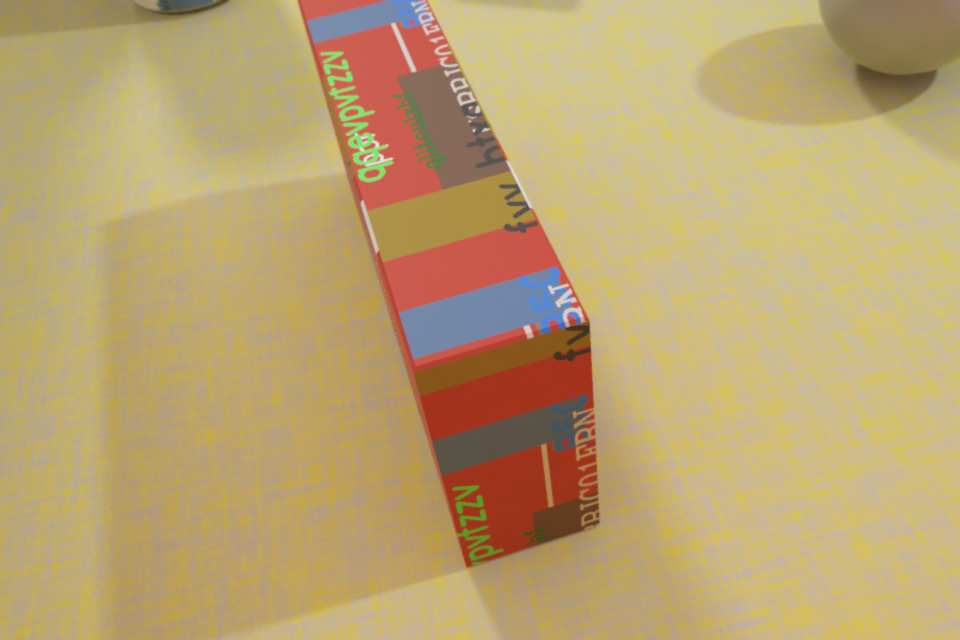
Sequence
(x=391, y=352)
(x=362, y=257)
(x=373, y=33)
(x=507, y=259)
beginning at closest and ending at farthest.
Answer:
(x=507, y=259) → (x=373, y=33) → (x=391, y=352) → (x=362, y=257)

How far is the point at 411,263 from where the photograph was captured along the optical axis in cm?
20.9

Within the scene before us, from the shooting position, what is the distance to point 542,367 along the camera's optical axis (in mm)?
199

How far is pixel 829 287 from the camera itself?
30.1cm

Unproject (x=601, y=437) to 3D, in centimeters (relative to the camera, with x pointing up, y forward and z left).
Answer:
(-3.4, 27.3, -3.5)

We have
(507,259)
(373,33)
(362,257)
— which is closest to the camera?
(507,259)

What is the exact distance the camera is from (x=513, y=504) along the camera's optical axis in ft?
0.768

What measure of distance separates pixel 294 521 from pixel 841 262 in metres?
0.190

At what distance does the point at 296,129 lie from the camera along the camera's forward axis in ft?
1.289

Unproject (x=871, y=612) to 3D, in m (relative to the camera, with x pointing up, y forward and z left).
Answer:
(-0.071, 0.230, -0.095)

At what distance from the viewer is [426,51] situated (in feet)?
0.874

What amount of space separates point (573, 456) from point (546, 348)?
42mm

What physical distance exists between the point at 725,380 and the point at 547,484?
78mm

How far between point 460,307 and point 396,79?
0.089 meters

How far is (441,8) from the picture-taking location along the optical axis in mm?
444

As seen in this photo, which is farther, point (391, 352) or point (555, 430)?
point (391, 352)

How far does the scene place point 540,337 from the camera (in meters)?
0.192

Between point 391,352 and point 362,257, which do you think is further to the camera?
point 362,257

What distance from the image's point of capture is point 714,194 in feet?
1.103

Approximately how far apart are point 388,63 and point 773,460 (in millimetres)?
153

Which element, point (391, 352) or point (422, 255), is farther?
point (391, 352)

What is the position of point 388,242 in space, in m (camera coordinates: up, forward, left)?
(0.018, 0.215, 0.021)
